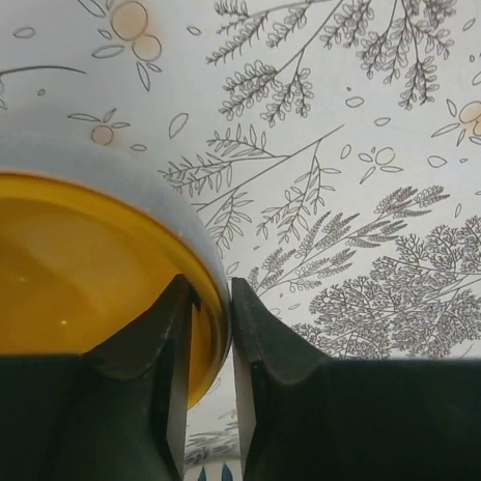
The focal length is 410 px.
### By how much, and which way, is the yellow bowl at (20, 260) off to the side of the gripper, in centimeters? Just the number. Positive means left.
7.7

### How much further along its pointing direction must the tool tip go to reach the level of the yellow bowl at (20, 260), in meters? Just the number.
0.014

